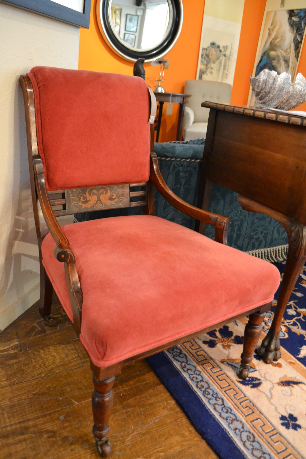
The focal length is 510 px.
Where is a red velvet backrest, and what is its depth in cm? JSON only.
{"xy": [91, 127], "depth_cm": 152.6}
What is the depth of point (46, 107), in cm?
144.6
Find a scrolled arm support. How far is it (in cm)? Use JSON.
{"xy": [60, 246], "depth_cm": 124.9}
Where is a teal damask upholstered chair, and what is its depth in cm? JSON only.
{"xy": [220, 203], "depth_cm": 204.8}
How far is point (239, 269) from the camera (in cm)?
137.4
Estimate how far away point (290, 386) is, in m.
1.560
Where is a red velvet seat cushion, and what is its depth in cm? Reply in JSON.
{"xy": [153, 283], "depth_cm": 126.5}
